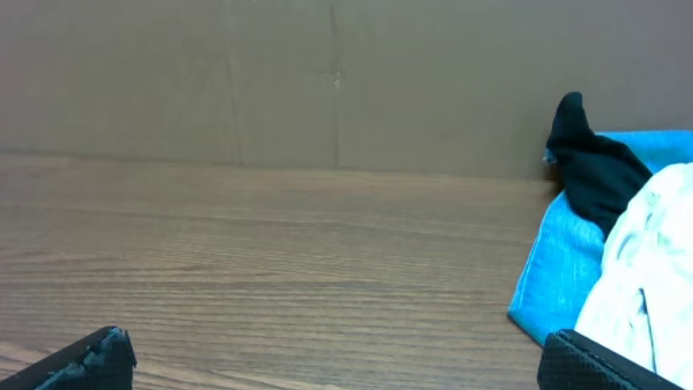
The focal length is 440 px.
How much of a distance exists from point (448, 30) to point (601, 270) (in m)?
0.322

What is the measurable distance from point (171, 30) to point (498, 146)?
0.472 m

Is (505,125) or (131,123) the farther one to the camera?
(131,123)

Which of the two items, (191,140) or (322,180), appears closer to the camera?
(322,180)

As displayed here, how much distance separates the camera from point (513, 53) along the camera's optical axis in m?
0.542

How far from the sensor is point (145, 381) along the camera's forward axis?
1.013 feet

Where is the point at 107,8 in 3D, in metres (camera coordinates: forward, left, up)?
(0.587, 0.328, 0.255)

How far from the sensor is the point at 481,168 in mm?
612

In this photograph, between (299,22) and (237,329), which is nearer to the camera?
(237,329)

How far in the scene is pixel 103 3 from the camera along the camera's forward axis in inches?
23.02

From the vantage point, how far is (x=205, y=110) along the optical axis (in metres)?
0.632

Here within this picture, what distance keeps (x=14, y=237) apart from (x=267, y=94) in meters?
0.348

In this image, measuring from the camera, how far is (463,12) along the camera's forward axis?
1.737 ft

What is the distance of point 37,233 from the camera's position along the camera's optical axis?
490mm

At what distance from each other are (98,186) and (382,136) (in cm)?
40.1

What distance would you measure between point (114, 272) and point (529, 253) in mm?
412

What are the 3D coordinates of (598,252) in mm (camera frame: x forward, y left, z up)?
(409, -233, -53)

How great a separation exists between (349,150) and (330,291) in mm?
276

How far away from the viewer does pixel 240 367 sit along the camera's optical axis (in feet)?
1.049

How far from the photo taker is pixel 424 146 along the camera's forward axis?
610mm

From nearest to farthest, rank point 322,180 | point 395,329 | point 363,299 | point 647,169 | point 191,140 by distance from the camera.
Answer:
point 395,329
point 363,299
point 647,169
point 322,180
point 191,140

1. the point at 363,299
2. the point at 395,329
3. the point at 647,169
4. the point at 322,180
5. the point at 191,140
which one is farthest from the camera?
the point at 191,140

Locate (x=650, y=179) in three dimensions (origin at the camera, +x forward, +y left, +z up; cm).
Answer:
(44.3, -30.4, 1.6)
